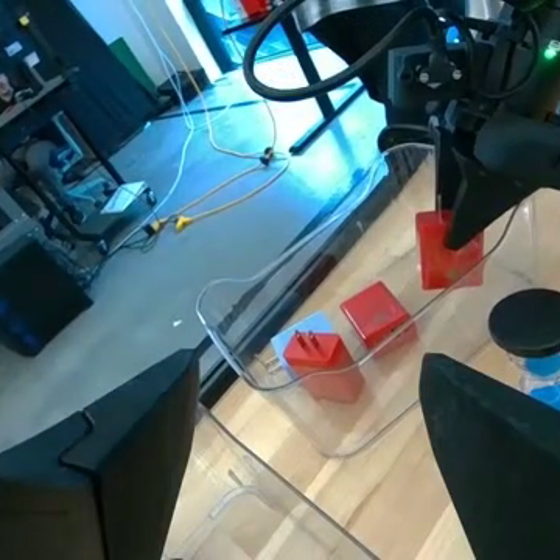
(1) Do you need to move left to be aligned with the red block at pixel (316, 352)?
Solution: no
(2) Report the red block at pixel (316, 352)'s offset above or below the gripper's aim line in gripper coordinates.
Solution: down 0.133 meters
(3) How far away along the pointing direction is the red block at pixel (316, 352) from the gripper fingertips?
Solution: 0.265 meters
